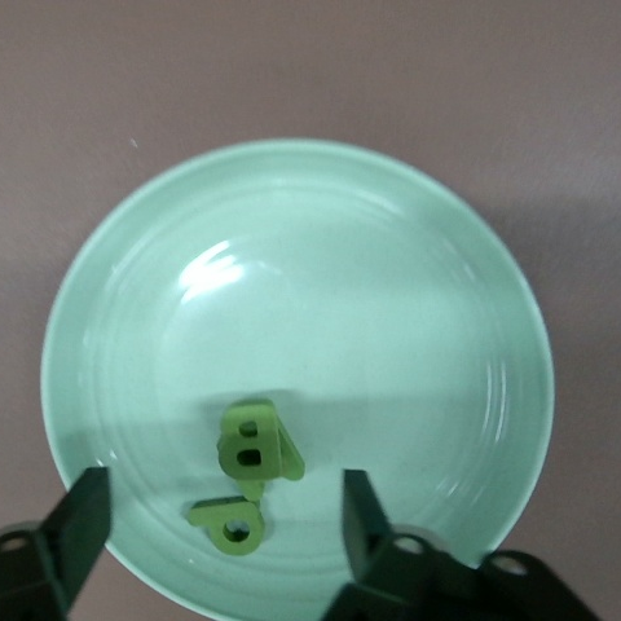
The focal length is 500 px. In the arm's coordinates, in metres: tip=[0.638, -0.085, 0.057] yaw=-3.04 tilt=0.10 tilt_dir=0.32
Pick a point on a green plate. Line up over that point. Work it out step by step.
Green plate: at (305, 274)
Where the gripper would land: (238, 463)
Offset right in the image ≈ 0.028 m
Offset up in the image ≈ 0.074 m
Image right, in the arm's axes = (cos(yaw), sin(yaw)) = (cos(-3.04), sin(-3.04)) = (-0.995, -0.101)
Image up, in the arm's axes = (-sin(yaw), cos(yaw)) = (0.101, -0.995)
Move = offset right × image right + offset up × image up = 0.028 × (-0.995, -0.101) + 0.074 × (0.101, -0.995) = (-0.020, -0.076) m
Target = tip + move = (0.638, -0.085) + (-0.020, -0.076) = (0.618, -0.161) m
Distance to move = √((-0.020)² + (-0.076)²) = 0.079 m
Lined up already (within 0.02 m)? 0.079 ≥ 0.02, so no
